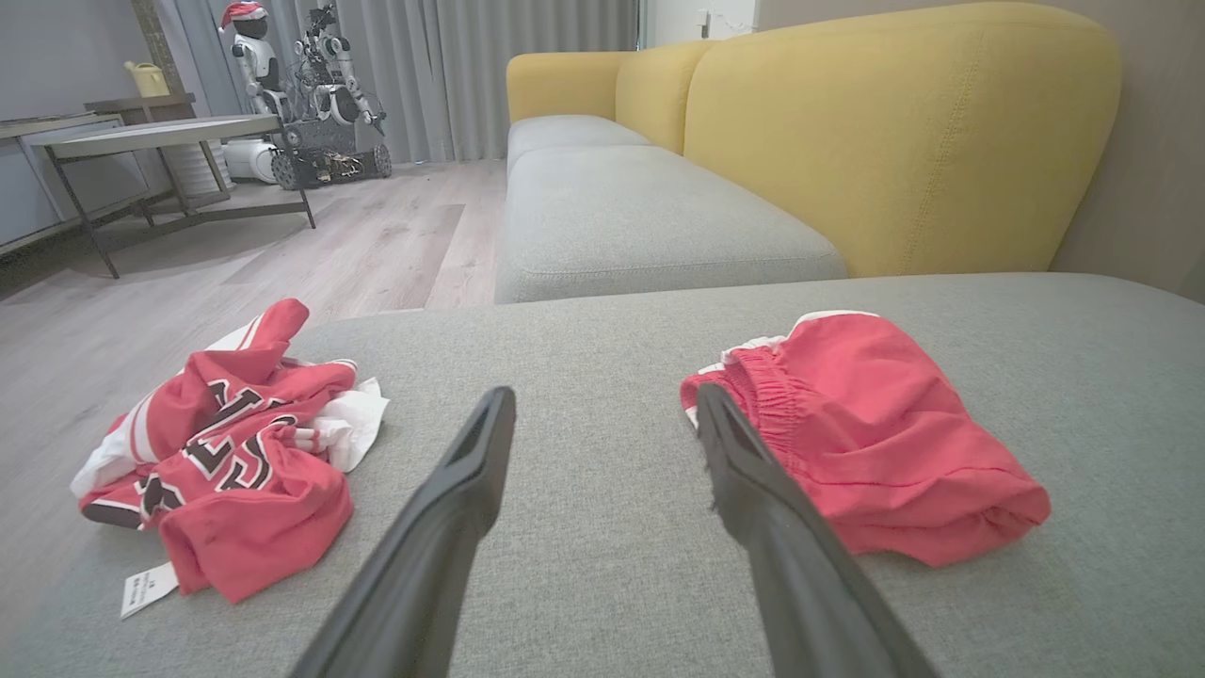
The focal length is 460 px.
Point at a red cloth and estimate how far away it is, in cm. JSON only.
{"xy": [245, 500], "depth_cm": 21.1}
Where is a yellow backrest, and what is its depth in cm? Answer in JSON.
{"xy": [909, 123], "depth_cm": 64.7}
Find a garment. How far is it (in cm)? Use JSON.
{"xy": [918, 486], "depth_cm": 21.1}
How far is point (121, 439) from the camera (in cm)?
25.6
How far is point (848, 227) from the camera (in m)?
0.784
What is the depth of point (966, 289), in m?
0.497
